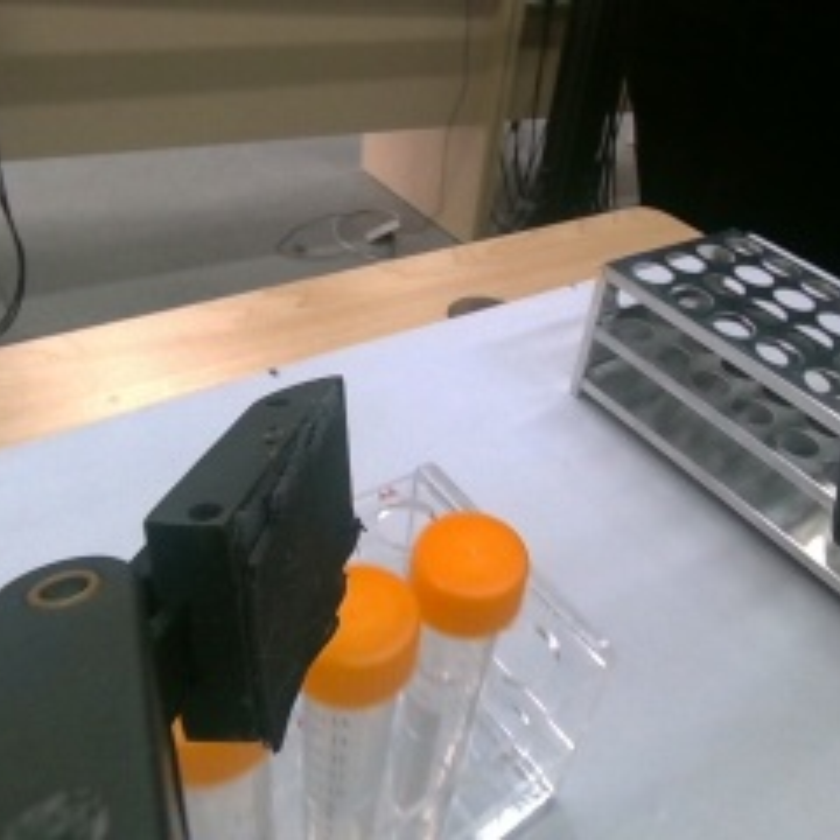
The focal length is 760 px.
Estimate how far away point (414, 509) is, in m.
0.208
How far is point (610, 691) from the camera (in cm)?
25.6
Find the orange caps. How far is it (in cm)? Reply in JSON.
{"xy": [470, 572], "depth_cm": 13.0}
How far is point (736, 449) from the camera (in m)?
0.335
